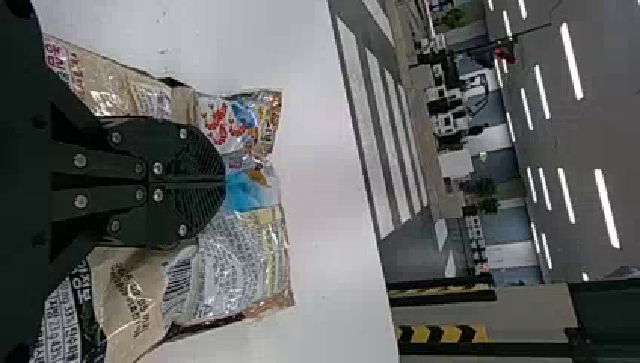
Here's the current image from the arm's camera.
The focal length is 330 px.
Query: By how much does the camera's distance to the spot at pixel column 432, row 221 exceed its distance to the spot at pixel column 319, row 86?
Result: Approximately 582 cm.
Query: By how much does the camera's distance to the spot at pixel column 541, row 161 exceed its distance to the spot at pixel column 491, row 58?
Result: Approximately 341 cm.
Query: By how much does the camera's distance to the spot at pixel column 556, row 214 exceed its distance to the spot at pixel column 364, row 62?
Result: Approximately 506 cm.
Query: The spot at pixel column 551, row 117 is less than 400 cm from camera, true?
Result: No.
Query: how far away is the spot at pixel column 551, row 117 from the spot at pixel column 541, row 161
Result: Approximately 241 cm.
